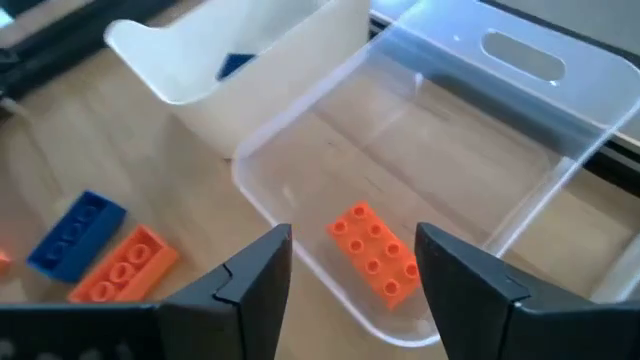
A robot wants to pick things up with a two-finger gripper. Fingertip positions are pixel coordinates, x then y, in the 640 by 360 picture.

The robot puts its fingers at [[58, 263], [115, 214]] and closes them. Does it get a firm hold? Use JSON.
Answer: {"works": false, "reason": "too_narrow"}

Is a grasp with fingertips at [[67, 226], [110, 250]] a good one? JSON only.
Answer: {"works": true}

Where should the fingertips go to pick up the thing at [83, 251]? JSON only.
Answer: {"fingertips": [[42, 284], [129, 198]]}

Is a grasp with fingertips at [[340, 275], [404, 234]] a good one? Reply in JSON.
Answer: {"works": true}

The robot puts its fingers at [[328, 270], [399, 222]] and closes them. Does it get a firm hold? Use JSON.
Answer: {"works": true}

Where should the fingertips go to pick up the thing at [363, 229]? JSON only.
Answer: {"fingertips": [[343, 284], [406, 233]]}

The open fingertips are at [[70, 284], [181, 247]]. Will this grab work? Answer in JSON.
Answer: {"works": false, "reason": "slips"}

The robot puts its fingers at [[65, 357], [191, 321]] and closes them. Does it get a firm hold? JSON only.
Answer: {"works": false, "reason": "misses"}

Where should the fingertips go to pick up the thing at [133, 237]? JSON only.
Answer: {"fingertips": [[109, 322], [168, 221]]}

